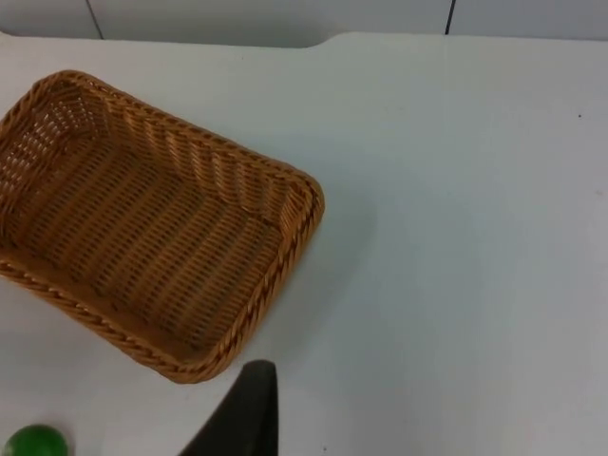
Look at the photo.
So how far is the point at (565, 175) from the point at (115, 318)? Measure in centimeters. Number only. 42.5
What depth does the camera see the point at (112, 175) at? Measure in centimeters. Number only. 54.6
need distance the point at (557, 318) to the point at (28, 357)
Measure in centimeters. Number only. 43.1
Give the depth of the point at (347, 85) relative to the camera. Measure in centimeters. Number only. 62.1
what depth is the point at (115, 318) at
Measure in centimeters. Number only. 43.4
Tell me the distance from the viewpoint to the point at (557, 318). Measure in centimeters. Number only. 48.0
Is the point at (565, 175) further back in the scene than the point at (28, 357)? Yes
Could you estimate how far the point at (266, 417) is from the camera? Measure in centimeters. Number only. 8.8
